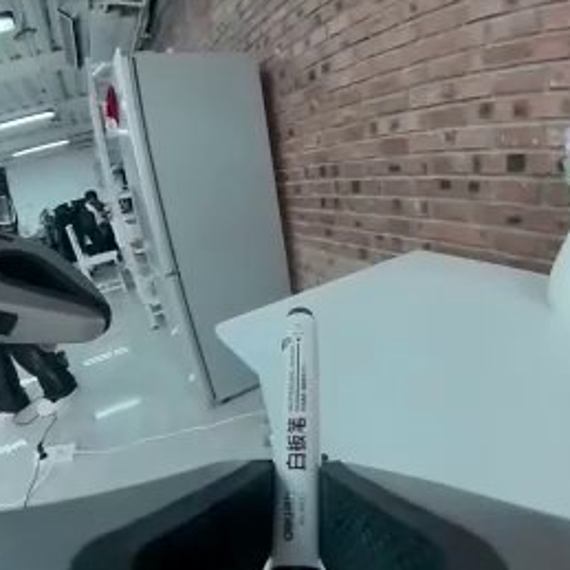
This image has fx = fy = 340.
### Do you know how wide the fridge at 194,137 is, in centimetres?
Approximately 58.8 centimetres

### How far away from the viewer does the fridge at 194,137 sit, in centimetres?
Approximately 122.6 centimetres

